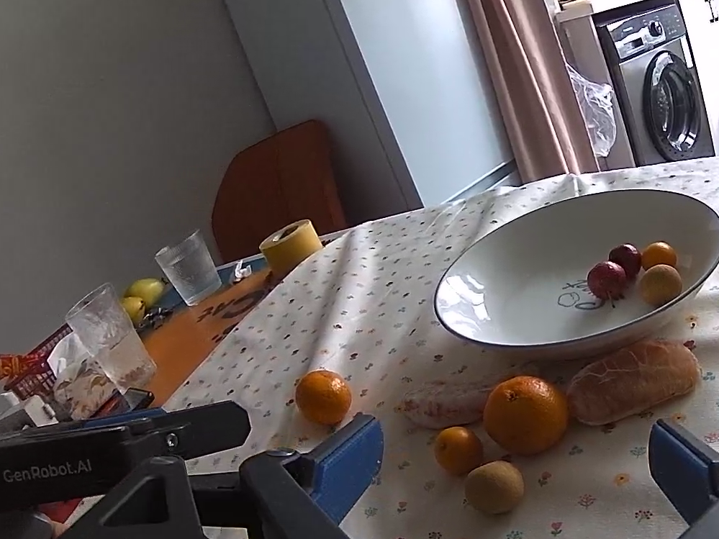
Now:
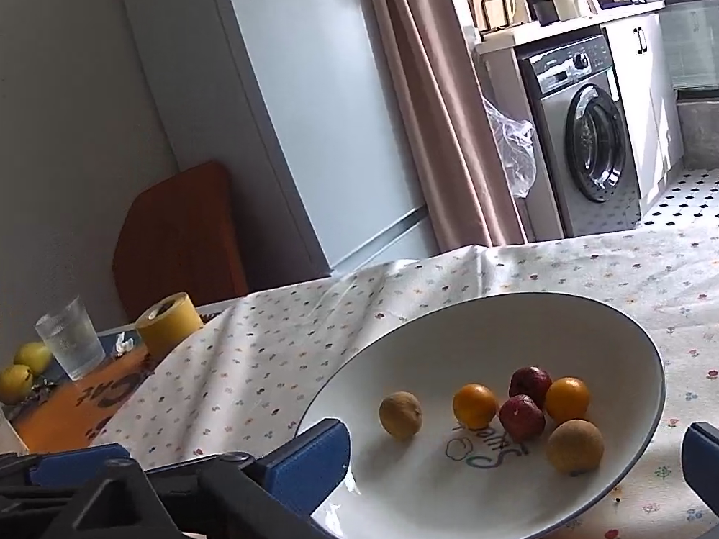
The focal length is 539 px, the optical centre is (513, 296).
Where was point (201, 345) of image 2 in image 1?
[325, 259]
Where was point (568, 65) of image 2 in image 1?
[644, 32]
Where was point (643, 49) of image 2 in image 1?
[714, 18]
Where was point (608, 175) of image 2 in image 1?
[684, 138]
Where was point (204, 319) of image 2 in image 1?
[323, 242]
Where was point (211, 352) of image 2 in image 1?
[336, 264]
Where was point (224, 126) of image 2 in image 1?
[324, 86]
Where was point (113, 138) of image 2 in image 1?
[212, 102]
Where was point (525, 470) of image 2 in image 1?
[621, 308]
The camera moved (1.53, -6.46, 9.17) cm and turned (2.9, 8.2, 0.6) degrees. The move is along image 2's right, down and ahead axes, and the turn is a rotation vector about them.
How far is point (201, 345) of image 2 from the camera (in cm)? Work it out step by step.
In image 1: (325, 259)
Lens distortion: too large to triangulate
Estimated depth ≈ 51.1 cm
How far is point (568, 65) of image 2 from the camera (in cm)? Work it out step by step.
In image 1: (644, 32)
Lens distortion: too large to triangulate
Estimated depth ≈ 172.0 cm
